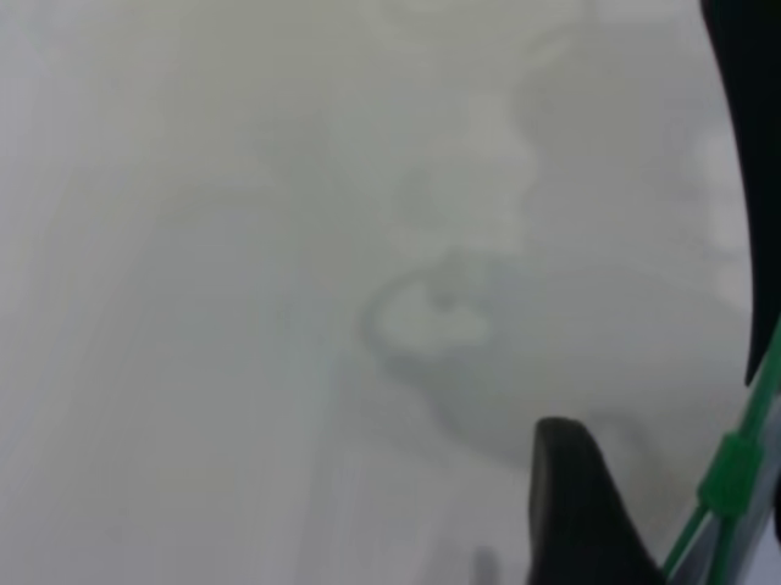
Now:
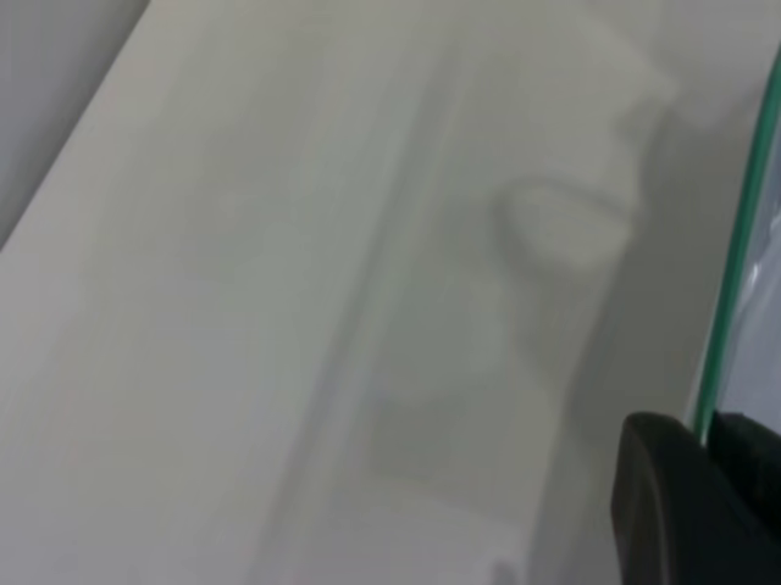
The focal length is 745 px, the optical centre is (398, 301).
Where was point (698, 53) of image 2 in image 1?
[452, 231]
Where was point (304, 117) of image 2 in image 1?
[25, 389]
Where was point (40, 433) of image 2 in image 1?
out of view
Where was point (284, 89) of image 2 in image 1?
[1, 356]
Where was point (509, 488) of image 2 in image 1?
out of view
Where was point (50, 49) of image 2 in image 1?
out of view
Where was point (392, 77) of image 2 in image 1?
[124, 316]
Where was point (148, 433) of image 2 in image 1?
out of view
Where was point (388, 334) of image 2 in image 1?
out of view
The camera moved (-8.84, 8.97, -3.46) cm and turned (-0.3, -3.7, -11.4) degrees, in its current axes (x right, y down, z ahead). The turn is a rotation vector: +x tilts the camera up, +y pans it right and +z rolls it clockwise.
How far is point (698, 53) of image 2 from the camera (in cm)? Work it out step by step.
Match in image 1: (452, 231)
Lens distortion: small
With the camera's turn undone = (452, 231) rotated by (0.3, 3.7, 11.4) degrees = (514, 244)
Disparity in y = 244 − 53 = 191 px
Pixels from centre = 244 − 301 = -57 px
Depth = (focal length × move down − pixels from centre × move ahead) ÷ disparity = (745 × 8.97 − (-57) × (-3.46)) ÷ 191 = (6682.65 − 197.22) ÷ 191 = 6485.43 ÷ 191 = 34.0 cm
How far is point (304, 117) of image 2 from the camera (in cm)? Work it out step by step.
Match in image 1: (25, 389)
Lens distortion: small
With the camera's turn undone = (25, 389) rotated by (0.3, 3.7, 11.4) degrees = (74, 314)
Disparity in x = 74 − 304 = -230 px
Pixels from centre = 74 − 398 = -324 px
Depth = (focal length × move right − pixels from centre × move ahead) ÷ disparity = (745 × (-8.84) − (-324) × (-3.46)) ÷ (-230) = (-6585.8 − 1121.04) ÷ (-230) = -7706.84 ÷ (-230) = 33.5 cm
